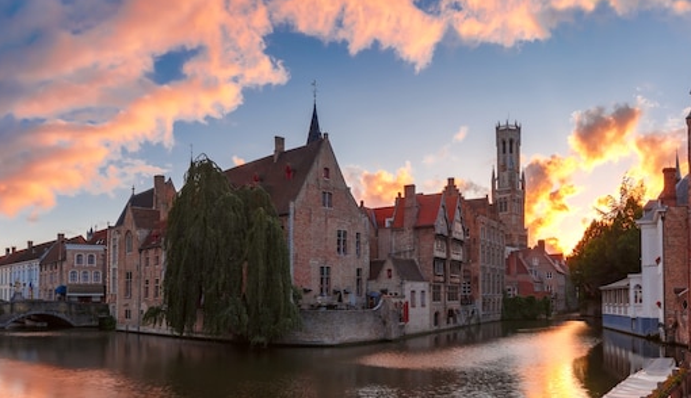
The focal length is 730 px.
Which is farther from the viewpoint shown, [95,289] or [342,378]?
[95,289]

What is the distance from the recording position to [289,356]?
36127 millimetres

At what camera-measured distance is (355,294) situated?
51.1 m

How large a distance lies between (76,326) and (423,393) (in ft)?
147

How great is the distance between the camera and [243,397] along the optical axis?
23.9 m

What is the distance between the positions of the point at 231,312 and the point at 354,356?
708cm

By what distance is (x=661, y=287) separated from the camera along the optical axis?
4481cm

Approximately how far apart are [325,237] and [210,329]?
39.8ft

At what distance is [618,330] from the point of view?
2193 inches

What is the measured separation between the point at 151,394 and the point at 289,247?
73.8ft

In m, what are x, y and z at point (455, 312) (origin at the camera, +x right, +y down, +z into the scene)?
(9.18, 9.42, 61.12)

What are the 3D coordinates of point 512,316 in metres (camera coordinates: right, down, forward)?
(17.06, 11.96, 75.09)

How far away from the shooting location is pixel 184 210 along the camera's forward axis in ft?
134

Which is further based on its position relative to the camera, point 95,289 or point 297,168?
point 95,289

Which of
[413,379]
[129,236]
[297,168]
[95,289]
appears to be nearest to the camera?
[413,379]

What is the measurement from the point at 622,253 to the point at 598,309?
1889cm

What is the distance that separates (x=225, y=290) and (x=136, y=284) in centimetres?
1972

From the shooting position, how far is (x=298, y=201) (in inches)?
1873

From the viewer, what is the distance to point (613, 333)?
54.0 metres

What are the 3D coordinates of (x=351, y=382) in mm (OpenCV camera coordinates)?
(222, 6854, 27320)

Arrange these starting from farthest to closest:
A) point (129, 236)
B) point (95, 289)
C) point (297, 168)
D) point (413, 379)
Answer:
point (95, 289), point (129, 236), point (297, 168), point (413, 379)

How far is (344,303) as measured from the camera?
4911 cm

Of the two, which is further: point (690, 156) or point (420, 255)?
point (420, 255)
